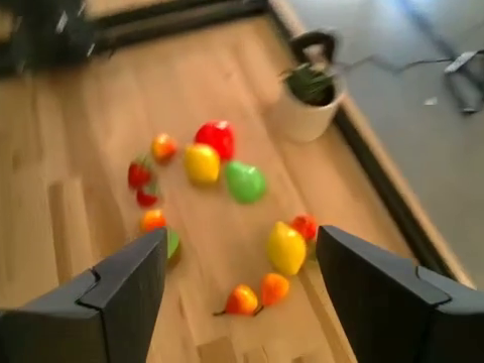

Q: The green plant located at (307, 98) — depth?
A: 0.415 meters
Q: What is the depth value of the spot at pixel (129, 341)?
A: 0.069 meters
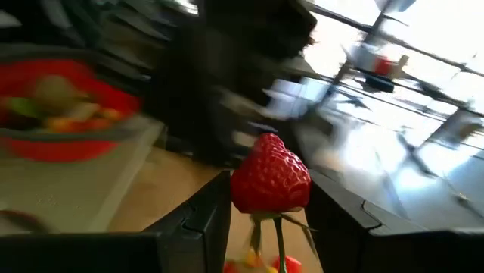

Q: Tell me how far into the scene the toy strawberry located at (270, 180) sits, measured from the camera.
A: 0.085 meters
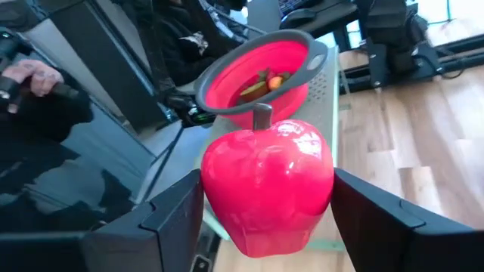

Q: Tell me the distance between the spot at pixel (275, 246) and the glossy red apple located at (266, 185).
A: 0.028 meters
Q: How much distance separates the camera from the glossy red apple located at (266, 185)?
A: 0.084 meters
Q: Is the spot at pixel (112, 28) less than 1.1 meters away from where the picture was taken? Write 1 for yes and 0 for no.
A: 0
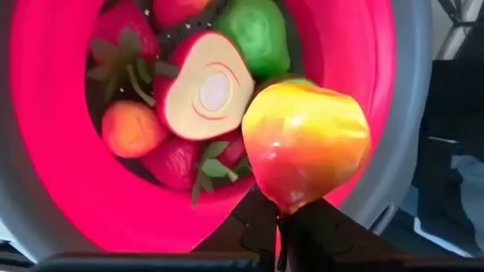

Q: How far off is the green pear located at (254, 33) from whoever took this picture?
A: 0.173 meters
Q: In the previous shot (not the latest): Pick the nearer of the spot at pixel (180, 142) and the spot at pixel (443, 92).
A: the spot at pixel (443, 92)
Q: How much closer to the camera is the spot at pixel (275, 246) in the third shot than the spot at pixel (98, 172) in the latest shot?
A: 0.044 meters
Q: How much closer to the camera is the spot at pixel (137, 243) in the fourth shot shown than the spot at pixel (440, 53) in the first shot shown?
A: 1.669 meters
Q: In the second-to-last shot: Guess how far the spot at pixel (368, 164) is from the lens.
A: 0.440 meters
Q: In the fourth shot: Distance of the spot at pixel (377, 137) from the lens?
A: 0.185 meters
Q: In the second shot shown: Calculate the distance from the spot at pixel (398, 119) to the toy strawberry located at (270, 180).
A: 4.090 meters
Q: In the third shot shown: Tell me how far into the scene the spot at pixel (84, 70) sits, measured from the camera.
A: 2.740 meters
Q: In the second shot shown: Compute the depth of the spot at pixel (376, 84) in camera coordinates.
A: 2.759 meters
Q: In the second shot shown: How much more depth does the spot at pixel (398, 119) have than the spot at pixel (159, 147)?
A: 2.940 meters
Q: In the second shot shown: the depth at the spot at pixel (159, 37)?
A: 0.132 meters
